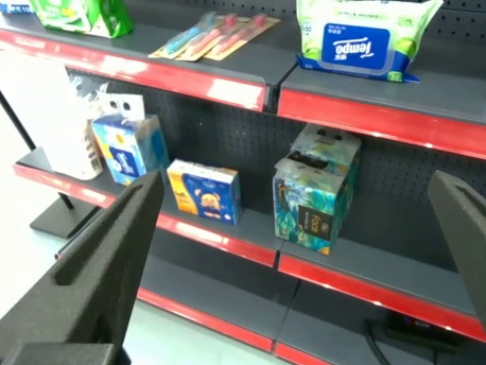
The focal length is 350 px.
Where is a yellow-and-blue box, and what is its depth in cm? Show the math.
Pixel: (205, 191)
Opposite edges: (170, 185), (240, 198)
Apparent size = sqrt((240 - 170)^2 + (198 - 185)^2) = 71 px
Physical size: about 15.9 cm
Distance = focal length * physical size / apparent size = 350 * 15.9 / 71 = 78.4 cm
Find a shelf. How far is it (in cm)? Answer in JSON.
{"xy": [411, 122], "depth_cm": 45.8}
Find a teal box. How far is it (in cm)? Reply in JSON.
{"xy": [316, 191], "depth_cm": 64.6}
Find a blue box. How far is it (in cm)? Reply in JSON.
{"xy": [129, 149], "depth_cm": 78.5}
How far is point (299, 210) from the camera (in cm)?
69.8
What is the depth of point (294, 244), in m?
0.774
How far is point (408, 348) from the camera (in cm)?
95.4
